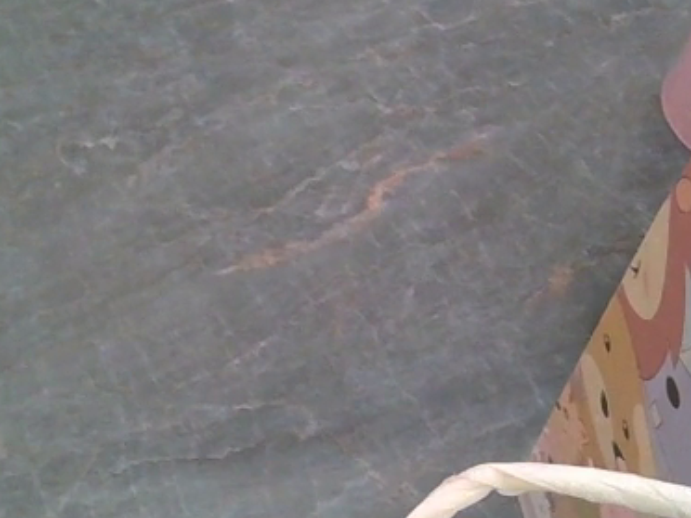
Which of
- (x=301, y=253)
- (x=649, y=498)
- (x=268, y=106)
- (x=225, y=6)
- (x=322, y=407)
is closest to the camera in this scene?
(x=649, y=498)

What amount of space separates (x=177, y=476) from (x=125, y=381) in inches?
2.27

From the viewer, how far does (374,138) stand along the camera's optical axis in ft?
1.469

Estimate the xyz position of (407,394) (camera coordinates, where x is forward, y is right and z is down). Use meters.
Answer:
(0.366, 0.032, 0.069)

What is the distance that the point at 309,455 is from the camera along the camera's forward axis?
13.83 inches

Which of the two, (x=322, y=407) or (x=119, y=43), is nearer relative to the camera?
(x=322, y=407)

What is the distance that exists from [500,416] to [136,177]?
0.815 feet

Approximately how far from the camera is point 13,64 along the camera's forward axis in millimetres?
483

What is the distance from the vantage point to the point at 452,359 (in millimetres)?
375

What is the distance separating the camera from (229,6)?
1.661ft

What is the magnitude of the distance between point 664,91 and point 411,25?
0.168m

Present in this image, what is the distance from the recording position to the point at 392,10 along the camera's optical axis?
1.649 ft

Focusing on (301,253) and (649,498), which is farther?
(301,253)

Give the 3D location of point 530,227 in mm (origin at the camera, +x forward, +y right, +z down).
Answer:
(414, 105, -17)

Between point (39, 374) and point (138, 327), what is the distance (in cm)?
5.4

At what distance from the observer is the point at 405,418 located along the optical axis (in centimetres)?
35.9

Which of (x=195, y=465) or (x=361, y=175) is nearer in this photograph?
(x=195, y=465)

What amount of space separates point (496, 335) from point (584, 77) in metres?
0.194

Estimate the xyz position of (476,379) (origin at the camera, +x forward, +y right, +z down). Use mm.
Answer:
(369, 67, 62)

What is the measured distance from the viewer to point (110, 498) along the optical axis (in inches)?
13.51

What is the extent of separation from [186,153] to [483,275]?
0.190m

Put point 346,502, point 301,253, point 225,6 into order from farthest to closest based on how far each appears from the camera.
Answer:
point 225,6 → point 301,253 → point 346,502

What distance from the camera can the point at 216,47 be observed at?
1.600ft
